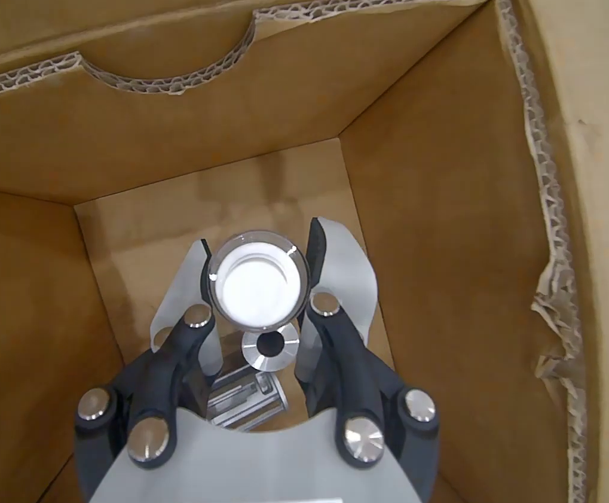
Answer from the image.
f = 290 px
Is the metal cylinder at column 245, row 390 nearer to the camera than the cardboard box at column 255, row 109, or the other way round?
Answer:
The cardboard box is the nearer one.
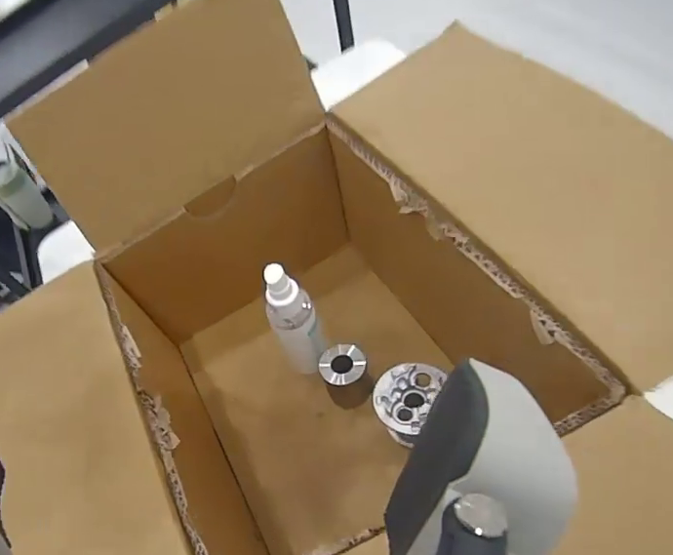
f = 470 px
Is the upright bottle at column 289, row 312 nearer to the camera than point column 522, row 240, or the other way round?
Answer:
Point column 522, row 240 is the nearer one.
